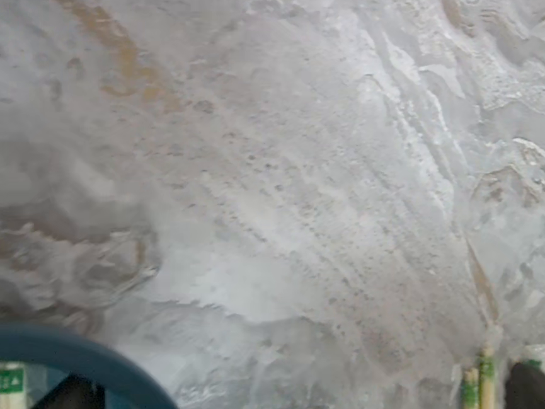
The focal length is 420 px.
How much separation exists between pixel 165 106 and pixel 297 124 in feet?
0.187

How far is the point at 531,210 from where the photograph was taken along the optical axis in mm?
256

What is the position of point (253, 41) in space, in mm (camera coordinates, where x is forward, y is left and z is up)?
(176, 8, 66)

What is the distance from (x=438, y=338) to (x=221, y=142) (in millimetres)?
146

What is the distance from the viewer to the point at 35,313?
0.146 metres

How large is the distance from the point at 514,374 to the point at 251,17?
0.151 meters

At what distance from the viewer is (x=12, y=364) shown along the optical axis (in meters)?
0.143

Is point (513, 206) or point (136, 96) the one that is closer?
point (136, 96)

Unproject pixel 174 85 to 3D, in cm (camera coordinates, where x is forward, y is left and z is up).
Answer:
(16.3, 3.7, 4.4)

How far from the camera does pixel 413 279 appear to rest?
0.214 metres

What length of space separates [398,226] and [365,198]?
2.4 cm

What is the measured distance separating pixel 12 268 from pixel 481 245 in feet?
0.723

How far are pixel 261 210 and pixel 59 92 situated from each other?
84 mm

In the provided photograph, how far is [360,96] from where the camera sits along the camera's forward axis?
20.1cm

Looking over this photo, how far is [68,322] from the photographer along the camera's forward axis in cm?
15.0

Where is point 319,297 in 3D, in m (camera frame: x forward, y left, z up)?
(0.191, -0.021, -0.037)

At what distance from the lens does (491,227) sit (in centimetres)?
24.0

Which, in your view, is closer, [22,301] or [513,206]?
[22,301]

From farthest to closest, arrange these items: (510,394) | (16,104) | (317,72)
(317,72) > (16,104) > (510,394)

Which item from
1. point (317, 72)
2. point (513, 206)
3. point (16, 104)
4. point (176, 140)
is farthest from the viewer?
point (513, 206)

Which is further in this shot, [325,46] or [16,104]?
[325,46]

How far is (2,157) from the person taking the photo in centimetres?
14.1

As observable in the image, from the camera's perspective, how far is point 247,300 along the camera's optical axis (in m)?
0.177
